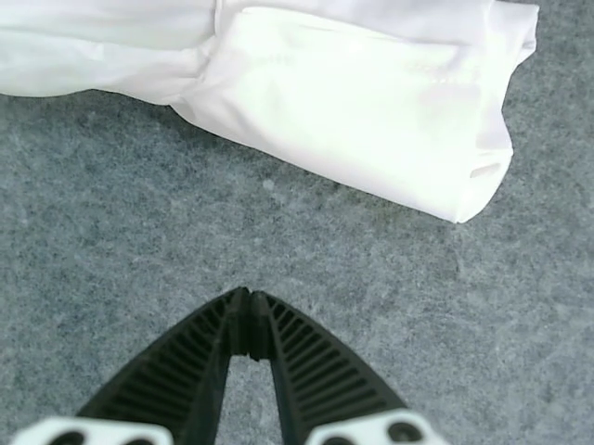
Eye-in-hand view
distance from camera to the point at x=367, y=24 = 8 in.
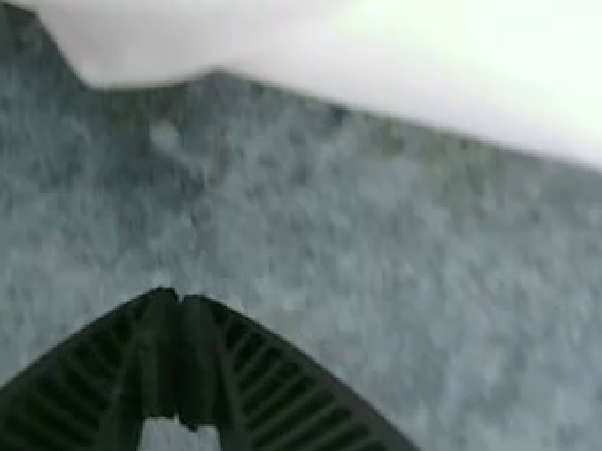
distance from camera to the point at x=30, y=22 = 6 in.
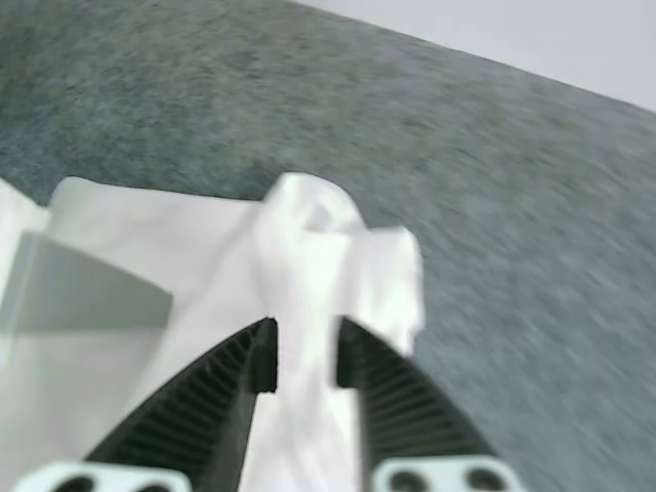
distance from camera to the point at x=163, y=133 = 10 in.
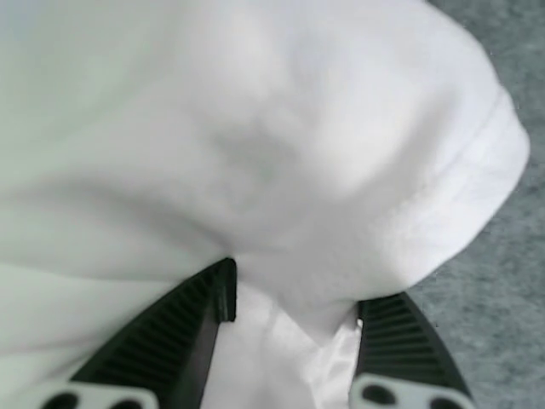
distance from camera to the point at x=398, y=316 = 4 in.
